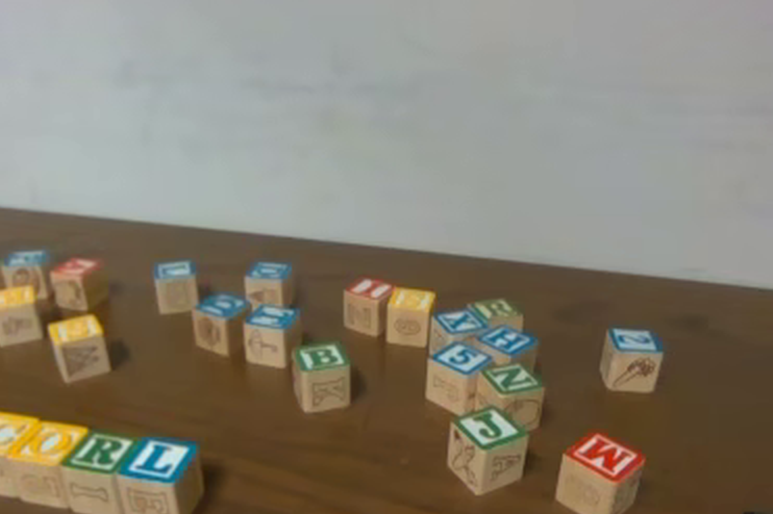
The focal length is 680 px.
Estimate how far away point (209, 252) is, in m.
0.63
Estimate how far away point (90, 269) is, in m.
0.52
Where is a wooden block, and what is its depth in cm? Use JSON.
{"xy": [599, 463], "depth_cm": 33.1}
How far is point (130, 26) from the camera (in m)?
0.60
